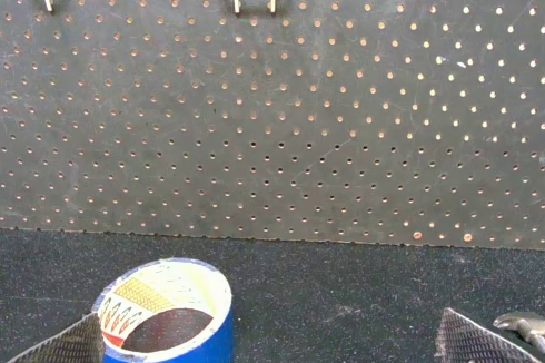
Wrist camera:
Where does the hammer near (536, 327) sit laterally compared with the fingertips?

7.6 inches to the right, approximately.

What's the forward offset of the hammer near (536, 327) from the fingertips along the tool axis?

The hammer near (536, 327) is 4.8 inches ahead.

How should the TCP move vertically in its camera image, up or down, to point straight at the hammer near (536, 327)?

Down from the camera's view.

